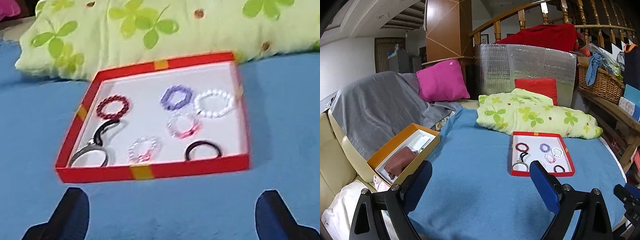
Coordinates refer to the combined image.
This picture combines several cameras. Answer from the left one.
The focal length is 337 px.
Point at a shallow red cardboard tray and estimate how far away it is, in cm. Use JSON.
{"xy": [152, 173], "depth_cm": 42.4}
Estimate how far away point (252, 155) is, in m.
0.43
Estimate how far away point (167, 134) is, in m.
0.49
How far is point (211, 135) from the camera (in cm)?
47.4
